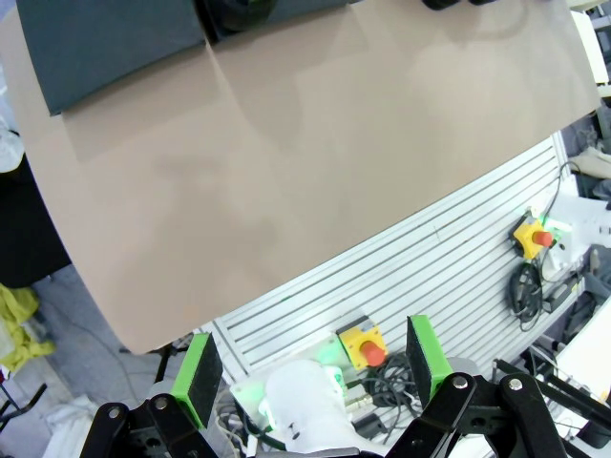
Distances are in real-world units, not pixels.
<question>Any idea how far the spot at pixel [603, 276] is from the spot at pixel [368, 263]? Reply in plain English.</question>
<answer>~2408 millimeters</answer>
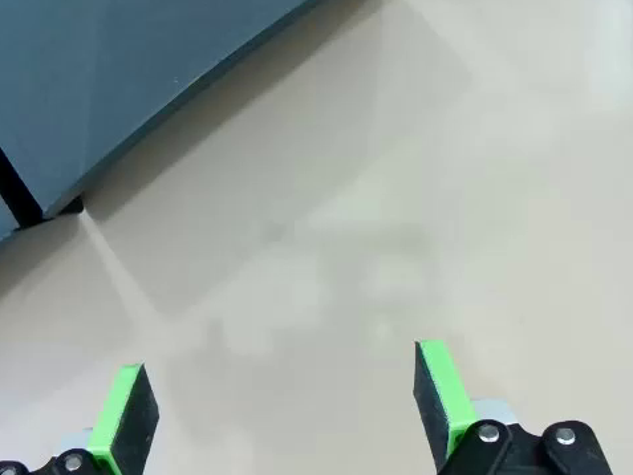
<question>Any idea how far the spot at pixel [612, 328] is from the spot at pixel [324, 151]? Reply in plain English.</question>
<answer>~189 millimeters</answer>
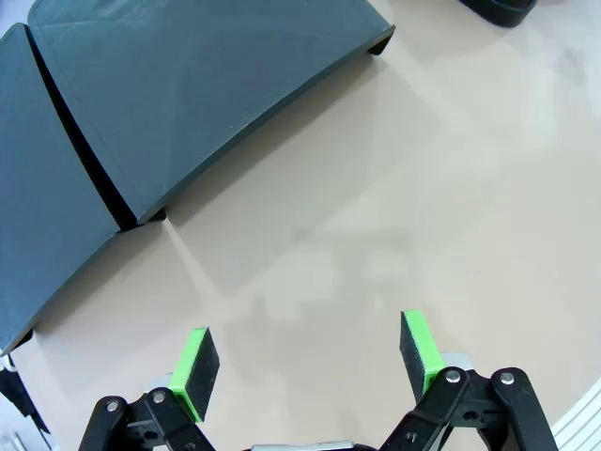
<question>Any idea how far the spot at pixel [156, 223] is from the spot at pixel [448, 100]? Reply in plain English.</question>
<answer>~261 millimeters</answer>
